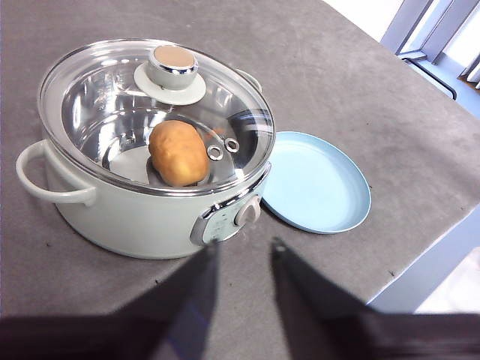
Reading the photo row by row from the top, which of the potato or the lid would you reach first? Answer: The lid
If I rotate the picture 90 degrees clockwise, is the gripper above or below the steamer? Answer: Below
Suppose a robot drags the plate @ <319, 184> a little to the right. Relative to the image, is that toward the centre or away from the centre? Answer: Away from the centre
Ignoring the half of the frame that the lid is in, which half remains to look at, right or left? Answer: Right
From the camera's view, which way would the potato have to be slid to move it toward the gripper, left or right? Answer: Right
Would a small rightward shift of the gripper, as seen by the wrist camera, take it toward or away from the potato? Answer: Away from
